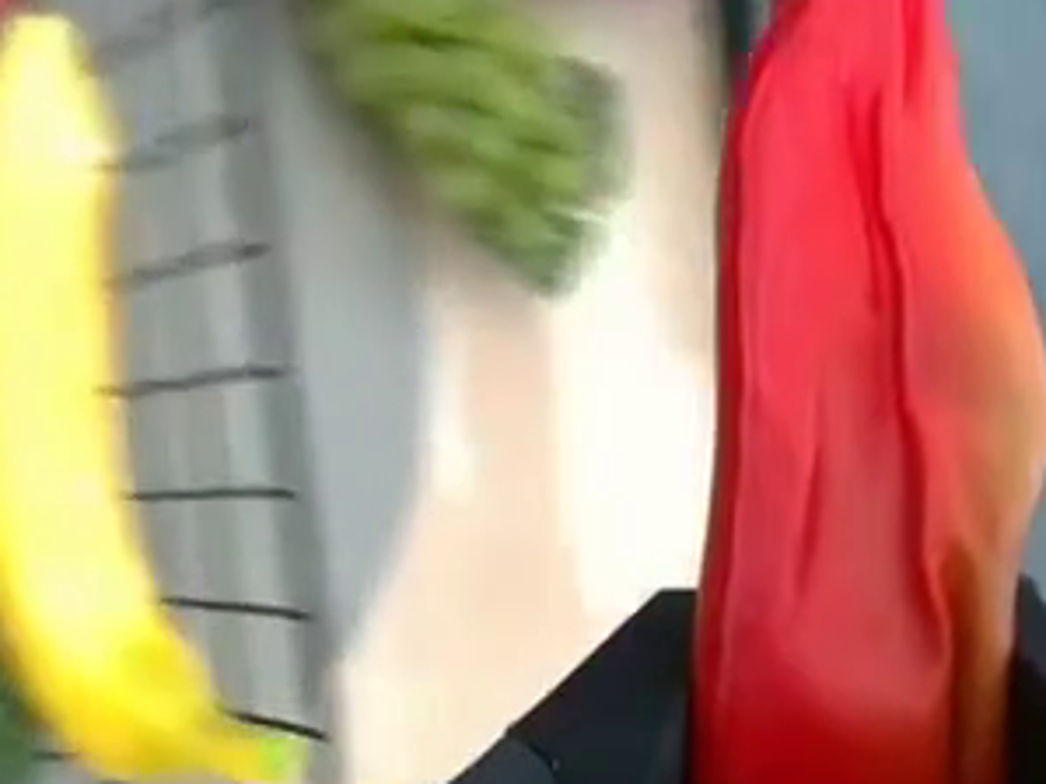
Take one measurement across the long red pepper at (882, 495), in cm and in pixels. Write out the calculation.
Real size ≈ 2.9 cm
Edge pixels: (714, 490), (1032, 500)
Size in pixels = √((1032 − 714)² + (500 − 490)²) = 318 px
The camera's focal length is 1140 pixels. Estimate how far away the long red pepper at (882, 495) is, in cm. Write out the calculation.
Depth = focal length × real size / size in pixels = 1140 × 2.9 / 318 = 10.4 cm
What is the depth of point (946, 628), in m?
0.096
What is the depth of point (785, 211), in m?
0.100
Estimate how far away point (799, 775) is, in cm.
9.1
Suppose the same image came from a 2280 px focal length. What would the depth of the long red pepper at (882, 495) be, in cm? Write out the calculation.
Depth = focal length × real size / size in pixels = 2280 × 2.9 / 318 = 20.8 cm
